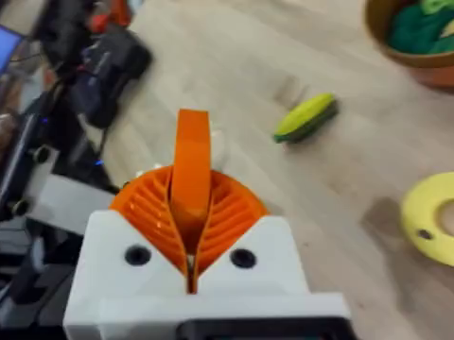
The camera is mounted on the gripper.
Determine whether the yellow-green vegetable is wider than 9.5 cm.
No

Camera-to-yellow-green vegetable range?
45.9 cm

